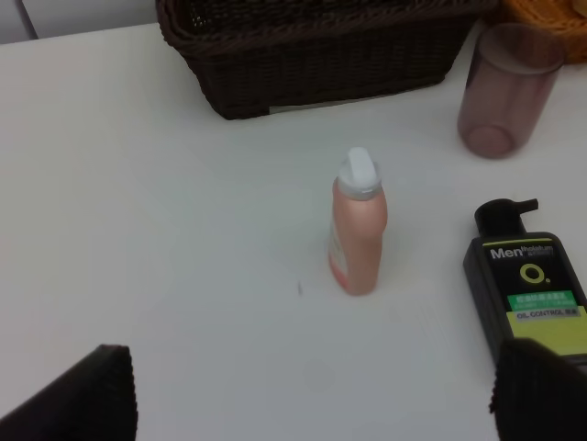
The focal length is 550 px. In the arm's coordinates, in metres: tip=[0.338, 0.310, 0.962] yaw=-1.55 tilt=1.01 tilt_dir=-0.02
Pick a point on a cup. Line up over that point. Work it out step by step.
Cup: pixel (506, 96)
Going straight down, the gripper lands: below the image
Gap right in the image ≈ 0.172 m
Gap up in the image ≈ 0.281 m
Image right, in the arm's axes = (cos(yaw), sin(yaw)) = (cos(-1.55), sin(-1.55)) = (0.021, -1.000)
Image up, in the arm's axes = (-sin(yaw), cos(yaw)) = (1.000, 0.021)
Move = gap right * image right + gap up * image up = 0.172 * (0.021, -1.000) + 0.281 * (1.000, 0.021) = (0.285, -0.166) m
Goal = tip + move = (0.338, 0.310) + (0.285, -0.166) = (0.623, 0.144) m
Length of the move = sqrt(0.285^2 + (-0.166)^2) = 0.330 m
Lined up before the move (within 0.02 m)? 0.330 >= 0.02, so no
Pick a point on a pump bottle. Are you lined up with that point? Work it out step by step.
Pump bottle: pixel (532, 280)
Going straight down, the gripper lands: below the image
Gap right in the image ≈ 0.167 m
Gap up in the image ≈ 0.136 m
Image right, in the arm's axes = (cos(yaw), sin(yaw)) = (cos(-1.55), sin(-1.55)) = (0.021, -1.000)
Image up, in the arm's axes = (-sin(yaw), cos(yaw)) = (1.000, 0.021)
Move = gap right * image right + gap up * image up = 0.167 * (0.021, -1.000) + 0.136 * (1.000, 0.021) = (0.140, -0.164) m
Goal = tip + move = (0.338, 0.310) + (0.140, -0.164) = (0.478, 0.146) m
Length of the move = sqrt(0.140^2 + (-0.164)^2) = 0.216 m
Lined up (within 0.02 m)? 0.216 >= 0.02, so no
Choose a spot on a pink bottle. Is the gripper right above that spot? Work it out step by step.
Pink bottle: pixel (358, 231)
Going straight down, the gripper lands: below the image
Gap right in the image ≈ 0.047 m
Gap up in the image ≈ 0.153 m
Image right, in the arm's axes = (cos(yaw), sin(yaw)) = (cos(-1.55), sin(-1.55)) = (0.021, -1.000)
Image up, in the arm's axes = (-sin(yaw), cos(yaw)) = (1.000, 0.021)
Move = gap right * image right + gap up * image up = 0.047 * (0.021, -1.000) + 0.153 * (1.000, 0.021) = (0.154, -0.044) m
Goal = tip + move = (0.338, 0.310) + (0.154, -0.044) = (0.492, 0.266) m
Length of the move = sqrt(0.154^2 + (-0.044)^2) = 0.160 m
Lined up (within 0.02 m)? 0.160 >= 0.02, so no
